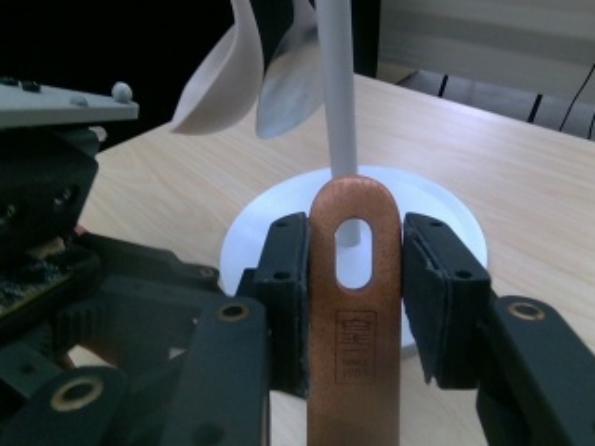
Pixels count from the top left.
Prompt: Can you tell how far the handle seen at (354,326) is from the camera?
Response: Depth: 8.9 centimetres.

Prompt: I wonder if point (250,101) is further away from the camera than point (199,296). Return a boolean.
Response: True

Prompt: Compute the depth difference, point (211,173) minus point (224,376).
Response: 39.6 centimetres behind.

Prompt: Estimate how far from the lens point (486,303) is.
Response: The depth is 7.0 centimetres.

Prompt: the depth at point (281,320)?
Response: Looks like 7.1 centimetres.

